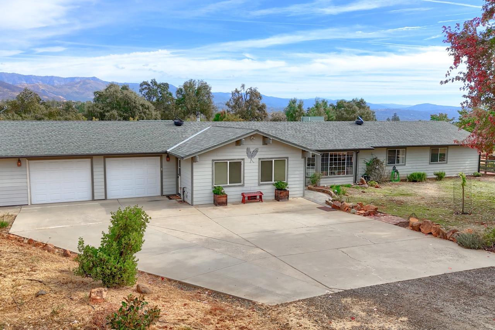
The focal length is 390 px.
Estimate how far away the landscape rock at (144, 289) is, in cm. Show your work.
Endpoints: (135, 289), (152, 291)
True span: about 29.9 cm
Span in pixels = sqrt((152 - 135)^2 + (291 - 289)^2) = 17 px
Distance = focal length * true span / span in pixels = 390 * 29.9 / 17 = 685.9 cm
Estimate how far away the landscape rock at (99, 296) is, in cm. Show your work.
Endpoints: (89, 295), (106, 295)
True span: about 27.6 cm
Span in pixels = 106 - 89 = 17 px
Distance = focal length * true span / span in pixels = 390 * 27.6 / 17 = 633.2 cm
